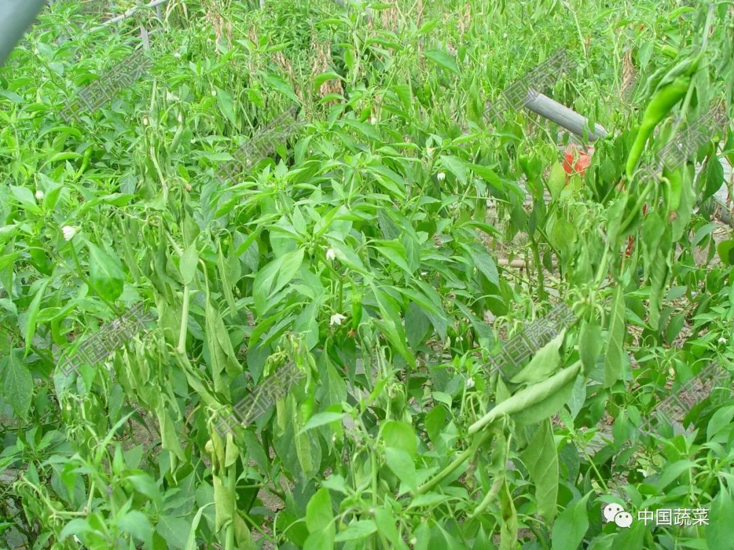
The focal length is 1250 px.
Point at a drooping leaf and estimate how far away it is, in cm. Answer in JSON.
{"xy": [543, 469], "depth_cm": 132.7}
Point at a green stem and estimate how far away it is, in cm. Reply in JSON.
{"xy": [455, 464], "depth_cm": 132.2}
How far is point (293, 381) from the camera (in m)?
1.463
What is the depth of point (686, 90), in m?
1.153
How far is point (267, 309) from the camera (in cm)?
172.6
